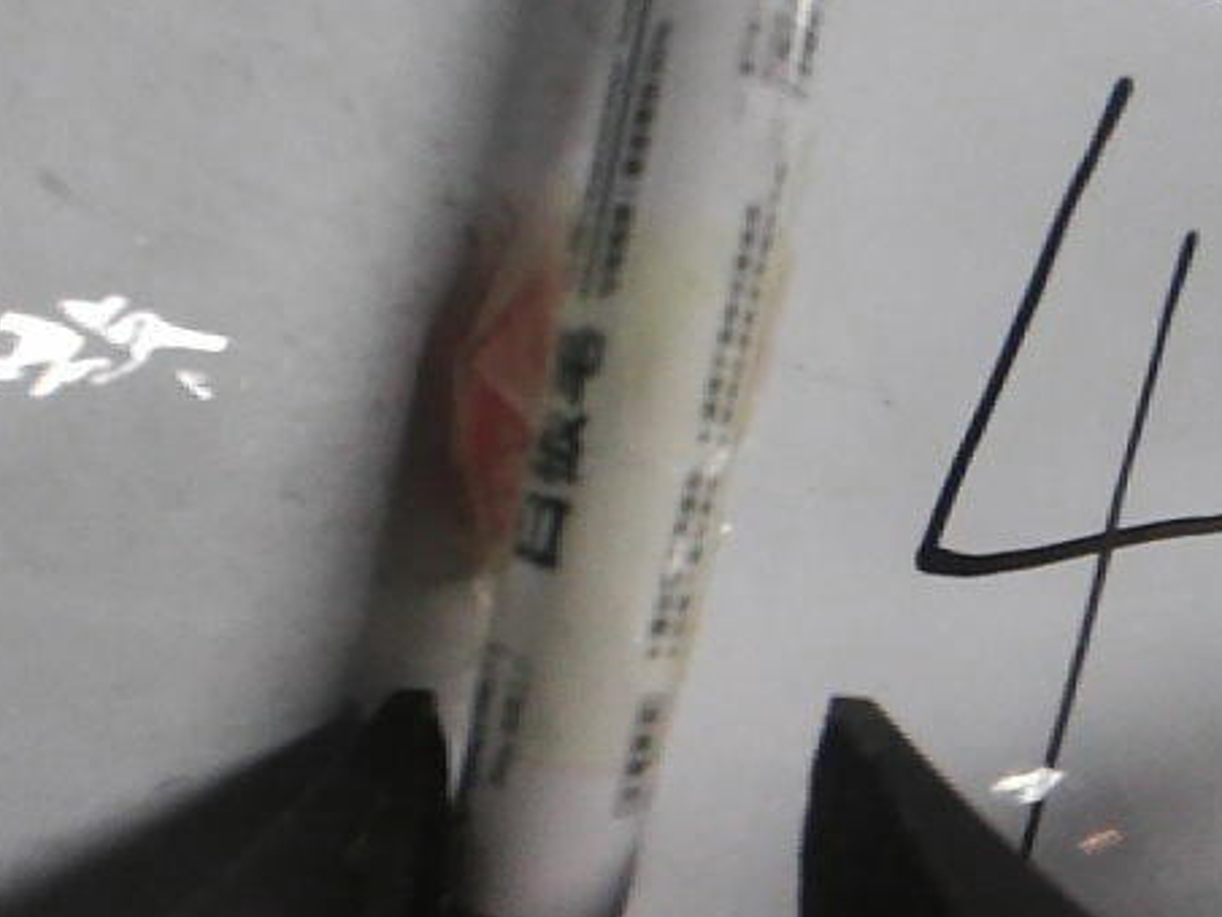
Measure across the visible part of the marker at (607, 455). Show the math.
True size ≈ 1.5 cm
Endpoints: (534, 442), (723, 477)
Apparent size = √((723 - 534)² + (477 - 442)²) = 192 px
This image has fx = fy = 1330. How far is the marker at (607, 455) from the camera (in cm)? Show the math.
Distance = focal length · true size / apparent size = 1330 · 1.5 / 192 = 10.4 cm
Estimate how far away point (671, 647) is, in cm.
10.6
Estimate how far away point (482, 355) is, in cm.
11.0
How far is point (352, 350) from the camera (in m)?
0.110
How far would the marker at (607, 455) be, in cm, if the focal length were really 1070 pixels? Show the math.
Distance = focal length · true size / apparent size = 1070 · 1.5 / 192 = 8.4 cm
